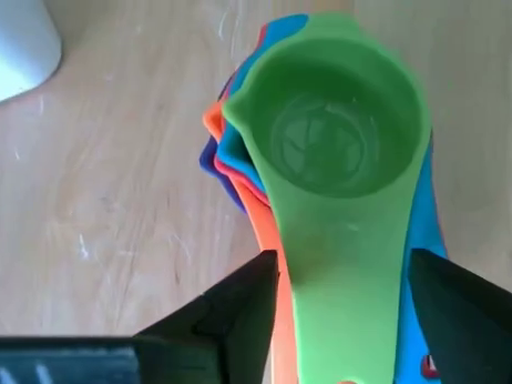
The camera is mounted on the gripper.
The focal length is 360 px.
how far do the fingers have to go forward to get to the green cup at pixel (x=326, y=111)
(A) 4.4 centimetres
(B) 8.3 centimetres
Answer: (A) 4.4 centimetres
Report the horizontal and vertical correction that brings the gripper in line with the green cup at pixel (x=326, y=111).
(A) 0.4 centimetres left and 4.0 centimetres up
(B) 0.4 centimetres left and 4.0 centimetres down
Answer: (A) 0.4 centimetres left and 4.0 centimetres up
